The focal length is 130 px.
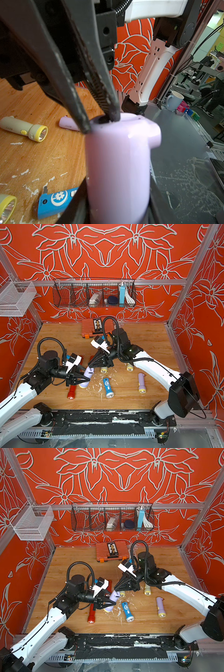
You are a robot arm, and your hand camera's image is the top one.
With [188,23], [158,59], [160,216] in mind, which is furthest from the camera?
[158,59]

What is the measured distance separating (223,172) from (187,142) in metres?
0.170

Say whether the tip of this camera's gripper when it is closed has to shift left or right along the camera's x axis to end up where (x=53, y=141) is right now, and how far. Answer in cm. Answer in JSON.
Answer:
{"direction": "left", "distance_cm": 18.7}

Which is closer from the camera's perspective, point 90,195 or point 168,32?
point 90,195

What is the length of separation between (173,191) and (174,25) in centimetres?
44.1

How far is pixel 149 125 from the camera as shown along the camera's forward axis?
67 mm

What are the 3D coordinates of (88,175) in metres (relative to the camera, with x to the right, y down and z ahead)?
(-0.012, 0.031, 0.068)

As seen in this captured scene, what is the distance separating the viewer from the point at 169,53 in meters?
0.328

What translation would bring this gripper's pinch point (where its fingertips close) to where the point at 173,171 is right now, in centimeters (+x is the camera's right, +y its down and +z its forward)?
(21.6, 15.4, 35.0)

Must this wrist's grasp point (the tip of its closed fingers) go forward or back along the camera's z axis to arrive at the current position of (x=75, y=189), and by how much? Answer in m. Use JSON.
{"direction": "forward", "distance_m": 0.200}

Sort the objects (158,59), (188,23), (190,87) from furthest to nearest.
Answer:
(190,87), (158,59), (188,23)

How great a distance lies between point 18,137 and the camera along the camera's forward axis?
384 mm

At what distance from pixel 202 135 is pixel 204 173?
281 mm

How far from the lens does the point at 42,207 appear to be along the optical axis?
0.261 metres

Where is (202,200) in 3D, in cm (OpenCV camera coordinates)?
(29.1, 26.7, 39.4)

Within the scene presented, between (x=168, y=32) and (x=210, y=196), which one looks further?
(x=210, y=196)

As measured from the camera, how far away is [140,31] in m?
0.607

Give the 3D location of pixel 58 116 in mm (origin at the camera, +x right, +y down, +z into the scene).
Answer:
(-200, 17, 487)

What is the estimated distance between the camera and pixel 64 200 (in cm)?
27.6

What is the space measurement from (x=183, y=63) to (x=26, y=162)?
2.498 ft

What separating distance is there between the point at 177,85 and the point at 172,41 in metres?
1.056

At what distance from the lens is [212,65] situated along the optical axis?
66.1cm

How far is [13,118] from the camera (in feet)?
1.260

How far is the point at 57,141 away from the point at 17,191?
14.4 centimetres

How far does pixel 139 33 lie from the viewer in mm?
613

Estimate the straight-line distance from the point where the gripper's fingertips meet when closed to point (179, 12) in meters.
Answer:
0.326
